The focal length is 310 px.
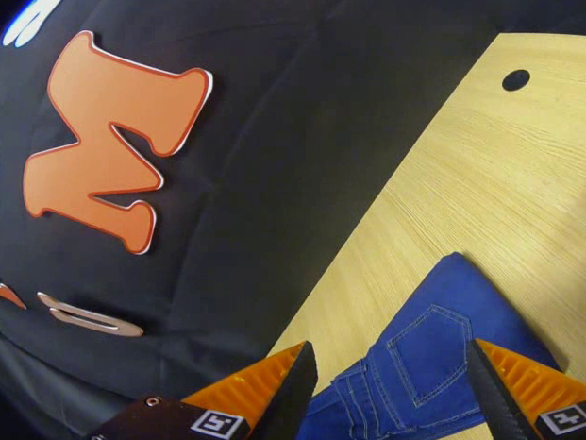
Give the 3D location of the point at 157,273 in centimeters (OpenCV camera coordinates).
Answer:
(-26.7, 10.9, 53.1)

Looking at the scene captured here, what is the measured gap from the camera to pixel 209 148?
439 mm

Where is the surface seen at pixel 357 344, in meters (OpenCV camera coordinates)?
(0.097, 0.239, 0.466)

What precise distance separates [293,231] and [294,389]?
0.467 meters

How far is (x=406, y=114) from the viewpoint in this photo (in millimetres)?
493

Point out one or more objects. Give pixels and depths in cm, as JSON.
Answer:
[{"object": "back pocket", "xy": [429, 346], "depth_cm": 27.6}, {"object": "waist", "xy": [382, 397], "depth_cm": 30.1}]

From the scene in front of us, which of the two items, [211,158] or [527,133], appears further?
[211,158]

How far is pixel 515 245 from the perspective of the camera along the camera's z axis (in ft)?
0.871

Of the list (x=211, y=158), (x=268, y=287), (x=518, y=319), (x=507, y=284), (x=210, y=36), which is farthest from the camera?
(x=268, y=287)

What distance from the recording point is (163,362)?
25.36 inches

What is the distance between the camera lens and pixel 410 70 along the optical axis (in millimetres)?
442

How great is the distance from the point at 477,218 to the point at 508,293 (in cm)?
12.4

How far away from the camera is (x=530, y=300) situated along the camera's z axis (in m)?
0.223

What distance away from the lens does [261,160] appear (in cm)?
47.7

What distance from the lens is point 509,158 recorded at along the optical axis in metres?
0.313

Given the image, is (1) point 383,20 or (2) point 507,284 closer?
(2) point 507,284

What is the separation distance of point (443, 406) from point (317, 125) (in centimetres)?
47.0

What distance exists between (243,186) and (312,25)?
30.5 cm
